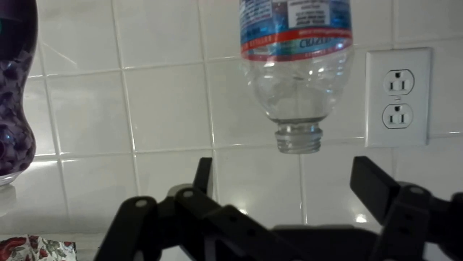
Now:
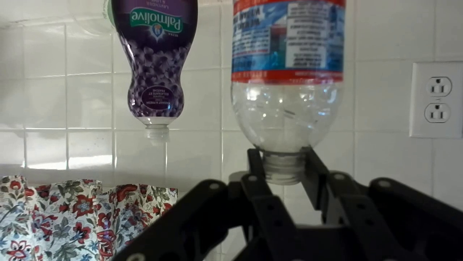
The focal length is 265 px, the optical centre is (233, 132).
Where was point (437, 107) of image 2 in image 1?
[397, 109]
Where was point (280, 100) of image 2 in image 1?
moved
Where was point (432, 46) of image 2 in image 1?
[390, 29]
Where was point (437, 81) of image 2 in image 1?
[397, 75]
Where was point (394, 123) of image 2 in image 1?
[347, 131]
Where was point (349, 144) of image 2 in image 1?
[294, 161]
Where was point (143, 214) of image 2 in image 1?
out of view
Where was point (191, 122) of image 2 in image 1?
[93, 145]
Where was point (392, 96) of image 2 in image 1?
[343, 98]
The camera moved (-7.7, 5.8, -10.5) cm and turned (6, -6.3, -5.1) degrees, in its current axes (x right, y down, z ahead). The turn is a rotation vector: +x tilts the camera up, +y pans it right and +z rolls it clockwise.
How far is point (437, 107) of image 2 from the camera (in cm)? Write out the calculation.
Same point in image 1: (397, 109)
Lens distortion: small
With the camera's turn undone = (397, 109) rotated by (-6, 6.3, 5.1) degrees = (441, 153)
Parallax in y = 153 - 107 = 46 px
Pixels from centre = 153 - 132 = 21 px
Depth = (focal length * move down - pixels from centre * move ahead) / parallax = (265 * 5.8 - 21 * (-10.5)) / 46 = (1537 - (-220.5)) / 46 = 1757.5 / 46 = 38.2 cm
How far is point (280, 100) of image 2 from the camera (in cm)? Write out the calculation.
Same point in image 1: it moved, so can't triangulate
Depth: about 13.8 cm
